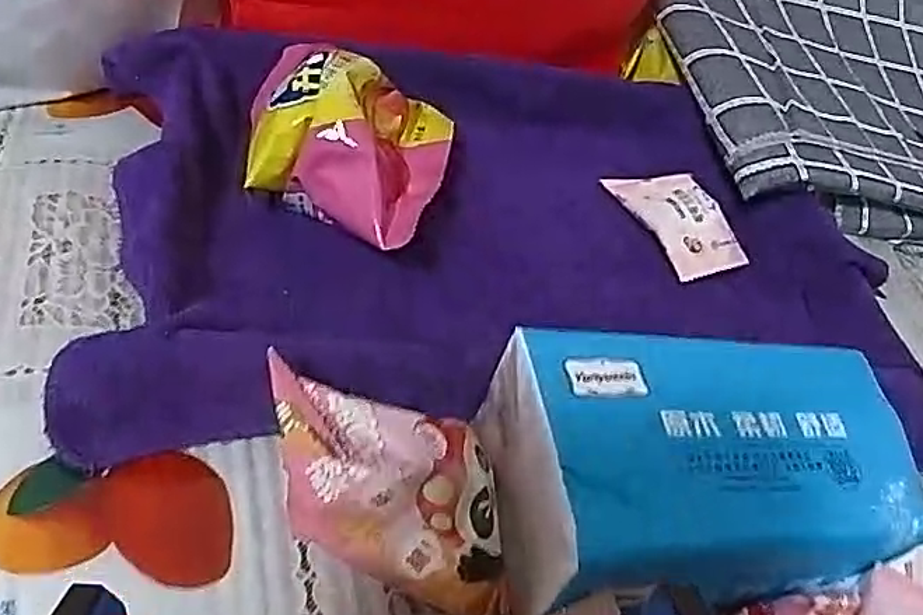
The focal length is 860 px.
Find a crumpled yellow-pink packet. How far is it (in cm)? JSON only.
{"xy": [345, 146], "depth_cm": 33.4}
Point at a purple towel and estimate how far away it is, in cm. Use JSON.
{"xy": [485, 258], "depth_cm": 38.0}
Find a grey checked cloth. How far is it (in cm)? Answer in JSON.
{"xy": [835, 76], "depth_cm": 48.6}
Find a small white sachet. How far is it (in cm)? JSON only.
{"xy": [674, 223], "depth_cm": 40.3}
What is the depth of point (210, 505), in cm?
27.9
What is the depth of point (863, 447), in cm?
27.2
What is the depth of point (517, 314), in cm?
35.9
